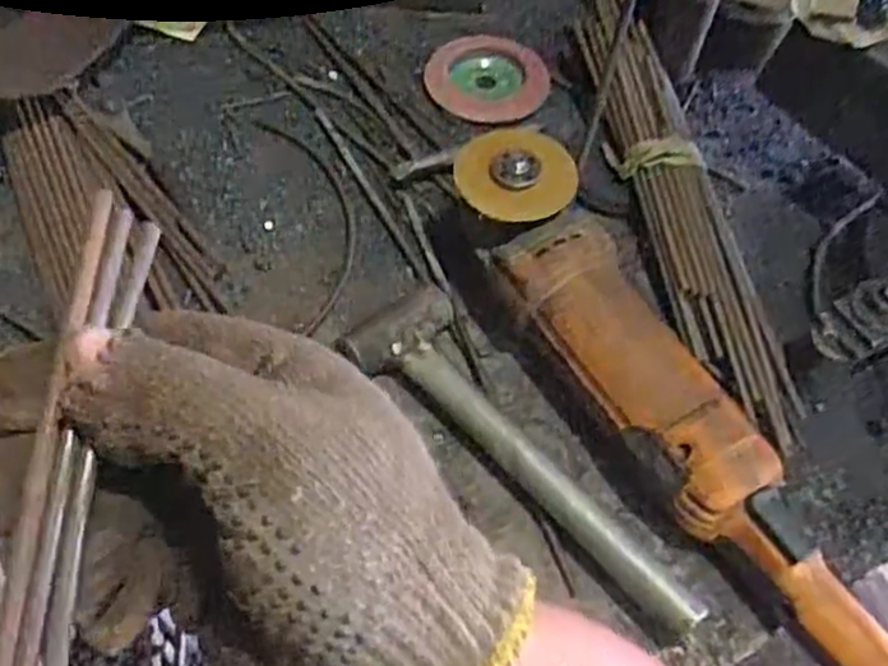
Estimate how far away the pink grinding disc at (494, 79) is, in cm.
67.9
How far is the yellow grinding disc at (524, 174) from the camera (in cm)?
51.3
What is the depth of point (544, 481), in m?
0.47
